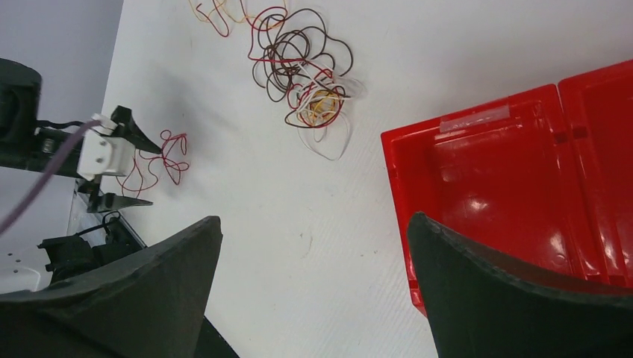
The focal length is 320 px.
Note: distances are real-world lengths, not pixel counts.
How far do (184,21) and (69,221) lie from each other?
2.121 ft

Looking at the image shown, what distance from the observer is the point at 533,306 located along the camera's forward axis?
0.210ft

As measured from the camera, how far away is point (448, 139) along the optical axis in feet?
0.999

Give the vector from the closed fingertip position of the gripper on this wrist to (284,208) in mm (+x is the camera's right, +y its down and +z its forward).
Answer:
(-41, 17, 275)

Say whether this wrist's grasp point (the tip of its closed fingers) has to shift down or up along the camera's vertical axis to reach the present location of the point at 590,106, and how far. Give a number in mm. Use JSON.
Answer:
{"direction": "up", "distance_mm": 64}

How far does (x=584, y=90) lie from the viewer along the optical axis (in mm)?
191

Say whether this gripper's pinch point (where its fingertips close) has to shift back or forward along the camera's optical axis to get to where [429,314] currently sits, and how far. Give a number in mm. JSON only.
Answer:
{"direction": "back", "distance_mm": 26}

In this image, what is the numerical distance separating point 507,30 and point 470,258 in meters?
0.271

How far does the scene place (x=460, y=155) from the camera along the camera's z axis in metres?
0.300

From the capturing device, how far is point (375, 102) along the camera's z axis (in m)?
0.348

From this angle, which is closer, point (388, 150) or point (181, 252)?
point (181, 252)

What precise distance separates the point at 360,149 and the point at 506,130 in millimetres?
142

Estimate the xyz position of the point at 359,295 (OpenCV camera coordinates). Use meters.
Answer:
(0.048, 0.130, 0.367)

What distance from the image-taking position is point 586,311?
51 millimetres

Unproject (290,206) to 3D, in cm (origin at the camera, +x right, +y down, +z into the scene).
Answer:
(-3.4, 3.1, 41.9)

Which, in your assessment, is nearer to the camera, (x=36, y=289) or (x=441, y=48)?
(x=441, y=48)

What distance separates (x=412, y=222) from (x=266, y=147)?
1.052 ft

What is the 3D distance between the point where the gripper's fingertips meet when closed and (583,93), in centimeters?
18.1

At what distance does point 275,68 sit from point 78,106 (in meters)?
0.558

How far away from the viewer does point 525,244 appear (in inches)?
10.75

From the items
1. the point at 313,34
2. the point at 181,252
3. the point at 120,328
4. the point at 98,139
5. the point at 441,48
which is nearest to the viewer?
the point at 120,328

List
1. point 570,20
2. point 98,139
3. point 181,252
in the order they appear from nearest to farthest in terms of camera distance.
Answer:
1. point 181,252
2. point 570,20
3. point 98,139

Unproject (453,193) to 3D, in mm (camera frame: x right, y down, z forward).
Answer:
(130, 11, 306)

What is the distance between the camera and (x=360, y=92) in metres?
0.358

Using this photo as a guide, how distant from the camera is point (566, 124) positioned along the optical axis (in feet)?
0.644

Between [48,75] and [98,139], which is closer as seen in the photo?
[98,139]

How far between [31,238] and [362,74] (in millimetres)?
921
